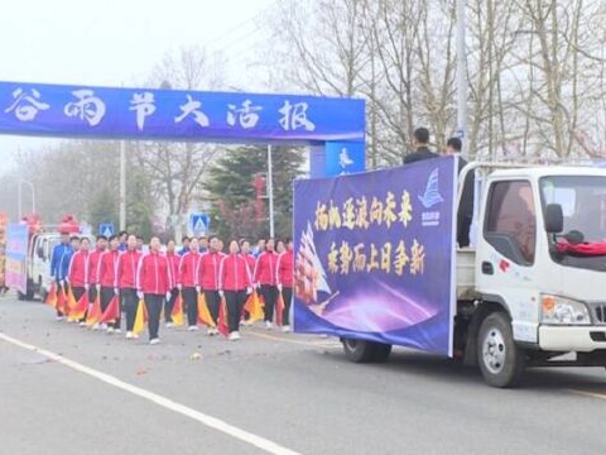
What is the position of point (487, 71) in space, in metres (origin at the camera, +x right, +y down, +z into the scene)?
(5.22, -4.40, 28.88)

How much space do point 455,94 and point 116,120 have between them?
1252 cm

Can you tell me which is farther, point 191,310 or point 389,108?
point 389,108

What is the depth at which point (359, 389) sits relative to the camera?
1069 centimetres

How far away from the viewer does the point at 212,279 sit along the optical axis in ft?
59.1

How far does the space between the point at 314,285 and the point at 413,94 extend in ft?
59.1

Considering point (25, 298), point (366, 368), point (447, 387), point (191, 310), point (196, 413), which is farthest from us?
point (25, 298)

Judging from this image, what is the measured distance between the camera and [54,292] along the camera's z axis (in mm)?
22842

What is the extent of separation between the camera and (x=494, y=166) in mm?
11245

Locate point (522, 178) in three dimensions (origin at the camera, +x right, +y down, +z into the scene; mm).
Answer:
(2242, -498, 10463)

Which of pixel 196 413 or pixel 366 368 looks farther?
pixel 366 368

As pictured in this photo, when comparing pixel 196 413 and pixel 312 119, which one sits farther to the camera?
pixel 312 119

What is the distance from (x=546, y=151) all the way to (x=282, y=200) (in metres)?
18.5

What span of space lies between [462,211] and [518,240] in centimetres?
97

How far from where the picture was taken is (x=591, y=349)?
986cm

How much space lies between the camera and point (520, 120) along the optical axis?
31655 millimetres

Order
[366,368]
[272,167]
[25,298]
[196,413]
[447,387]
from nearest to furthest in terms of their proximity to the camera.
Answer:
[196,413] → [447,387] → [366,368] → [25,298] → [272,167]

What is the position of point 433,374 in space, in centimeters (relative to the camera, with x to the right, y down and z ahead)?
(154, 173, 1202)

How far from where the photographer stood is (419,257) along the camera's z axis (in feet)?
37.7

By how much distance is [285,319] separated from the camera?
65.7ft

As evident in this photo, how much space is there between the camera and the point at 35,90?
66.3 ft

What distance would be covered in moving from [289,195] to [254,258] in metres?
26.7

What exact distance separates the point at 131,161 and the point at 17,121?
38.2 metres
